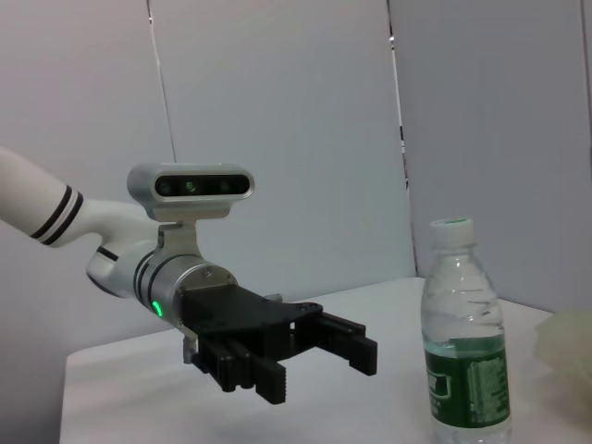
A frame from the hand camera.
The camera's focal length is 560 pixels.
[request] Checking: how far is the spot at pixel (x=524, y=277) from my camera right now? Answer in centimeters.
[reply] 77
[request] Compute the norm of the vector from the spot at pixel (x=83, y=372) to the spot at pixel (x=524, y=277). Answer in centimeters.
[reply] 60
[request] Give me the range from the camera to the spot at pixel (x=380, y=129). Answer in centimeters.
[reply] 99
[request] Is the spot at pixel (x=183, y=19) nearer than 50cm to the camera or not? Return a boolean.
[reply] False
